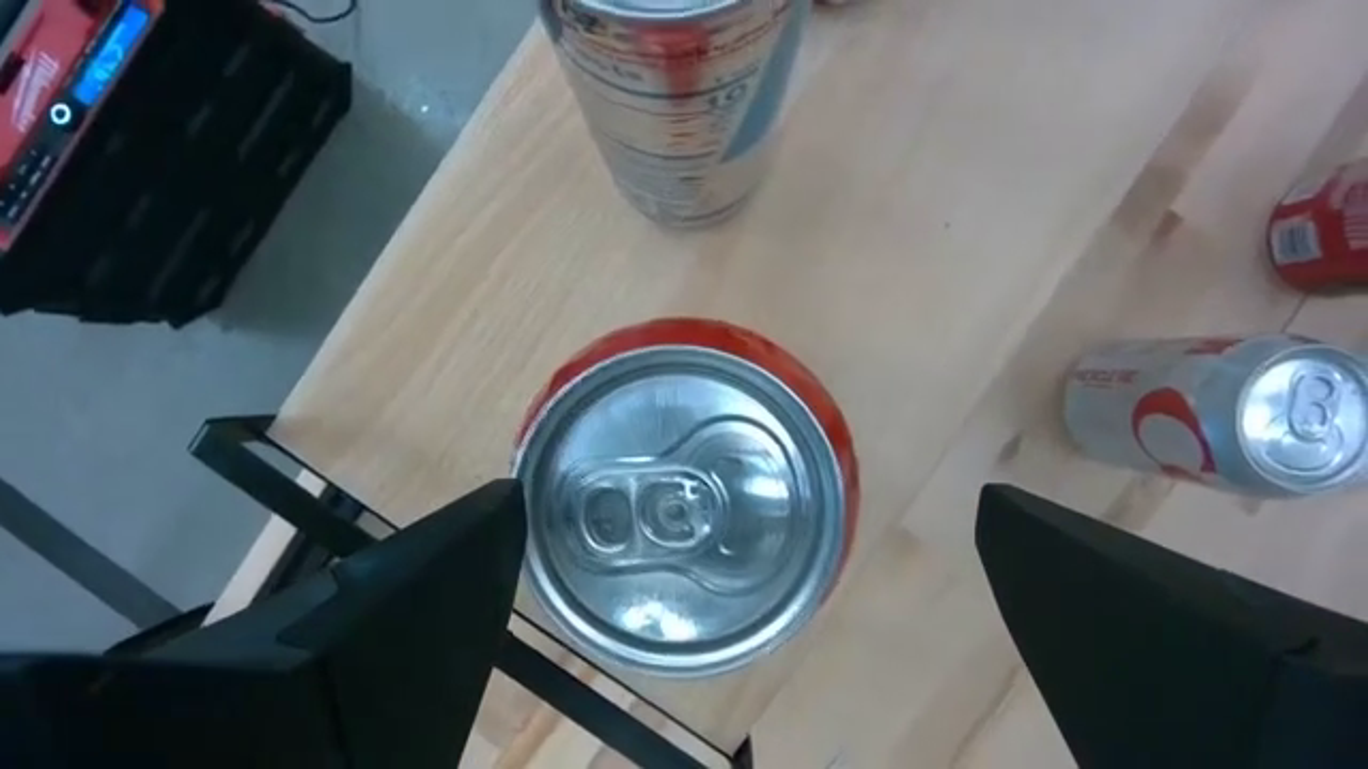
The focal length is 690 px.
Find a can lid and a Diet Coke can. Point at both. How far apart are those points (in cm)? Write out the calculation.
Can lid: pixel (676, 468), depth ≈ 11.6 cm
Diet Coke can: pixel (1232, 413), depth ≈ 25.3 cm
Gap in the image plane ≈ 20.3 cm
Depth gap = 25.3 - 11.6 = 13.7 cm
Total distance = √(gap in the image plane² + depth gap²) = √(20.3² + 13.7²) = 24.5 cm
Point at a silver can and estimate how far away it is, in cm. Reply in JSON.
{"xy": [676, 65], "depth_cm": 11.1}
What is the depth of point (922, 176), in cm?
22.9
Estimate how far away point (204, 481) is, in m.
1.230
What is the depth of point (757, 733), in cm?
38.5
